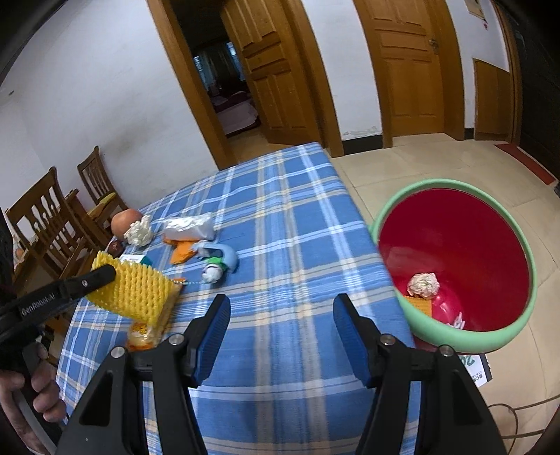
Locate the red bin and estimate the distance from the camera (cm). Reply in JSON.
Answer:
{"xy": [455, 259], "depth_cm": 30.1}

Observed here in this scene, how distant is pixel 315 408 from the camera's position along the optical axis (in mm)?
114

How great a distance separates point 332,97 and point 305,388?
1.61 metres

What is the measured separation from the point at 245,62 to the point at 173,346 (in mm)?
2354

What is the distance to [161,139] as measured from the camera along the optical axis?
1348mm

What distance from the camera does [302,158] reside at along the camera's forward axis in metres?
0.37

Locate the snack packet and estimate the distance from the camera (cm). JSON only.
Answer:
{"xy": [147, 327], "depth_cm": 17.8}

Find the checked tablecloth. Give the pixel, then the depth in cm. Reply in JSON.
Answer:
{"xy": [280, 217], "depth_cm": 26.9}

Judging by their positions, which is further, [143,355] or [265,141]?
[265,141]

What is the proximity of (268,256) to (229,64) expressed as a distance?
4.28 metres

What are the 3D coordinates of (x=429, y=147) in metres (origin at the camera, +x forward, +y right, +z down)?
(1.350, 1.254, -0.808)

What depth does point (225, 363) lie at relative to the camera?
0.515 ft

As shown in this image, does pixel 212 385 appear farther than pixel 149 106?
No

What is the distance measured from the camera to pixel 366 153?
1491 mm

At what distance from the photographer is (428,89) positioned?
1.22 metres

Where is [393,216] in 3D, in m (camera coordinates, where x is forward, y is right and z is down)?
(0.265, 0.155, -0.037)

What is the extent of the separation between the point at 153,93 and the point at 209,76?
279.6 cm

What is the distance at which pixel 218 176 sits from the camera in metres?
0.43

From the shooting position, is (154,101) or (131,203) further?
(131,203)

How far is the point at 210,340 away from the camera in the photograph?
0.274 feet
